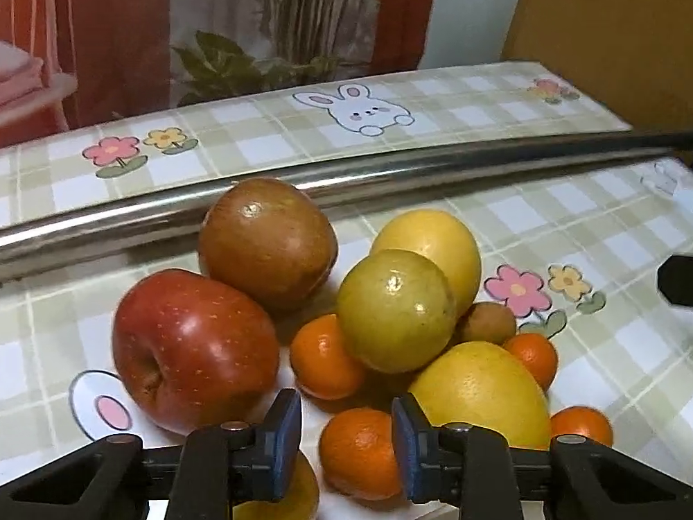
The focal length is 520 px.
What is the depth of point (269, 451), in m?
0.108
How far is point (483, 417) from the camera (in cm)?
17.5
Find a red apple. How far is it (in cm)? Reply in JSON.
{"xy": [195, 350], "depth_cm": 16.8}
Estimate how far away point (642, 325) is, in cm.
28.4
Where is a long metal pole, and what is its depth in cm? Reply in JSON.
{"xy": [444, 163], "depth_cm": 32.7}
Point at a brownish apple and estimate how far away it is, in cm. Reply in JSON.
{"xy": [268, 243], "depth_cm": 20.9}
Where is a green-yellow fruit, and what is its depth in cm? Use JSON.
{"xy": [396, 309], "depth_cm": 18.3}
